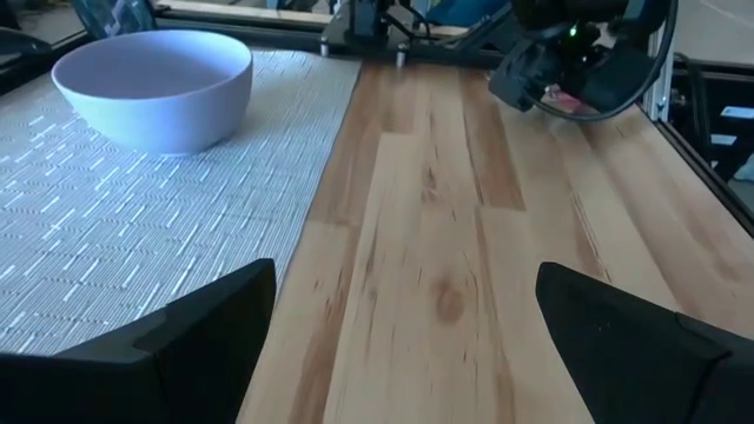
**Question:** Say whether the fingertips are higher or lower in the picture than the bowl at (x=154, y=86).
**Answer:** lower

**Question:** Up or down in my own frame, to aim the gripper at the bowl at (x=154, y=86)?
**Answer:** up

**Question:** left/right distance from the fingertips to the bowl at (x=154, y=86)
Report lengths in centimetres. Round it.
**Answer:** 24 cm to the left

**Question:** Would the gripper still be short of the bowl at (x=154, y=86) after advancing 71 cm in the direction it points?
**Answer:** no

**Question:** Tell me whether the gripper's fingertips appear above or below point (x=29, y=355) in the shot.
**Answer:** above

